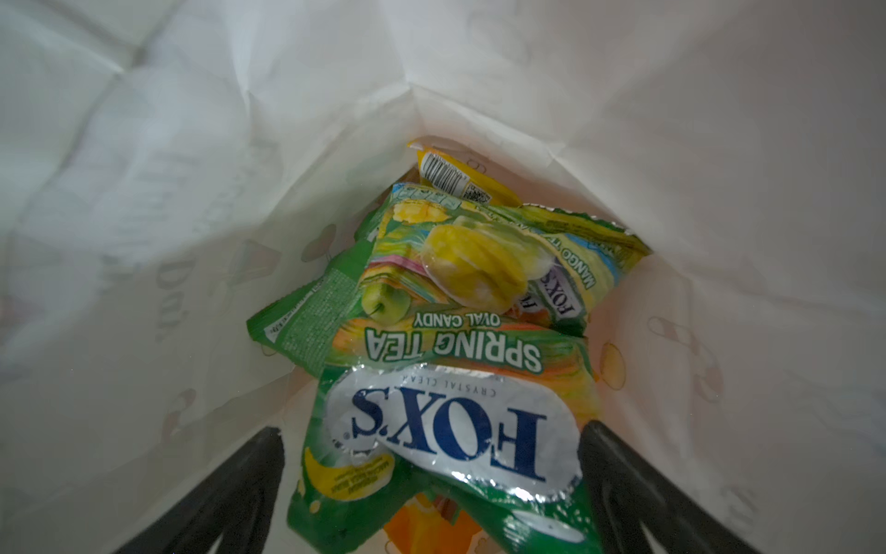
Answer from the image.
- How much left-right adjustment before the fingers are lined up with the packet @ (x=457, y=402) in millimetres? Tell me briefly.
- 10 millimetres right, more or less.
